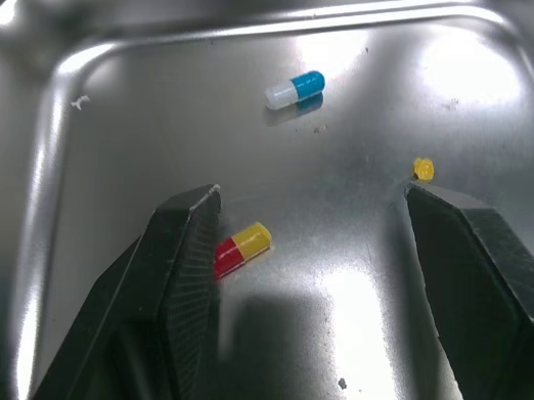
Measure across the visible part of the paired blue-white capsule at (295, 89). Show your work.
Real size ≈ 1.9 cm
Edge pixels: (266, 101), (323, 79)
Size in the image = √((323 − 266)² + (101 − 79)²) = 61 px
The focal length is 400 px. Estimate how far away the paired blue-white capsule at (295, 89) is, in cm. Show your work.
Distance from the camera = focal length × real size ÷ size in the image = 400 × 1.9 ÷ 61 = 12.5 cm
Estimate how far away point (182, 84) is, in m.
0.130
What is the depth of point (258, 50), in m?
0.136
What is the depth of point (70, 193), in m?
0.112
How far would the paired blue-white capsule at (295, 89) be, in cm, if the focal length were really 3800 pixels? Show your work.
Distance from the camera = focal length × real size ÷ size in the image = 3800 × 1.9 ÷ 61 = 118.4 cm
